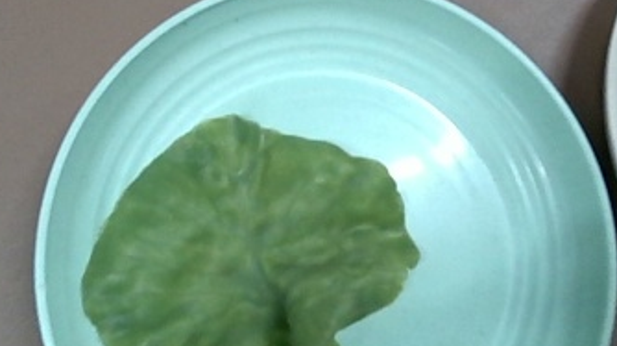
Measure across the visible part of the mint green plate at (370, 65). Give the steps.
Physical size ~ 20.1 cm
Edges: (36, 269), (616, 269)
Size in the image = 616 - 36 = 580 px
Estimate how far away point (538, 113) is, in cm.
27.2
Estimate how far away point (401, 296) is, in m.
0.27
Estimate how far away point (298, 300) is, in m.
0.24
